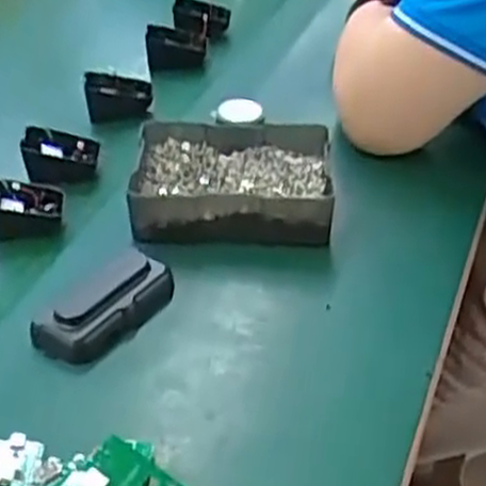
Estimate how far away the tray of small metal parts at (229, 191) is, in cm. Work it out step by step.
Opposite edges: (128, 182), (333, 186)
True size ≈ 16.9 cm
Size in the image = √((333 - 128)² + (186 - 182)²) = 205 px
Focal length ≈ 820 px
Depth = focal length · true size / size in the image = 820 · 16.9 / 205 = 67.6 cm
